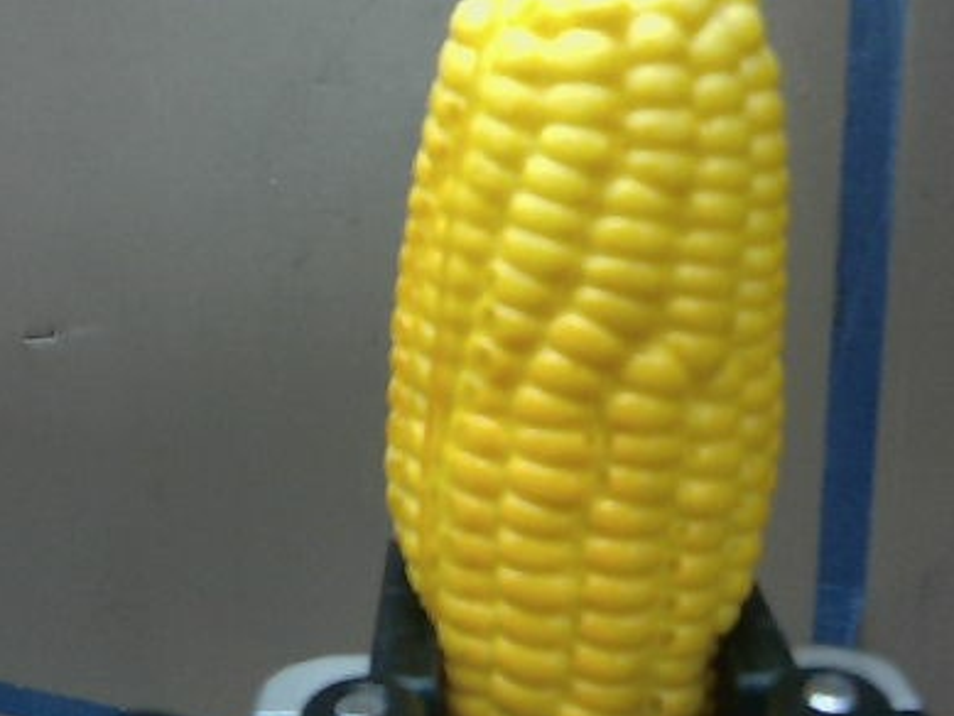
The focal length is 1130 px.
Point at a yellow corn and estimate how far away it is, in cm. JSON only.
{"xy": [587, 388], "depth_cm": 11.4}
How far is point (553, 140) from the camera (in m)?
0.110
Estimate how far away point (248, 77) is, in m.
0.259
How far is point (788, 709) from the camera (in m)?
0.110
